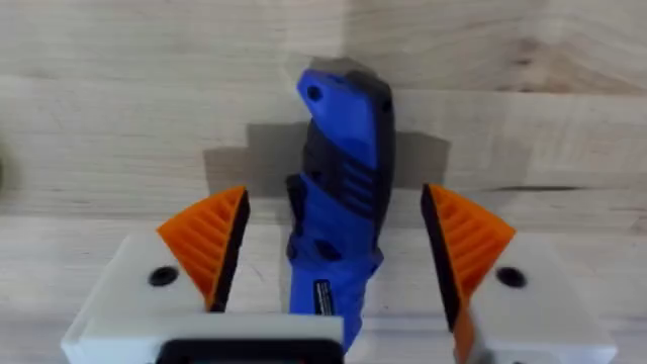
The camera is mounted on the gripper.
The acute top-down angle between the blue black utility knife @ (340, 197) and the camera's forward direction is 1 degree.
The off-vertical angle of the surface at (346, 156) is 85 degrees.
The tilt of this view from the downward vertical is 31 degrees.
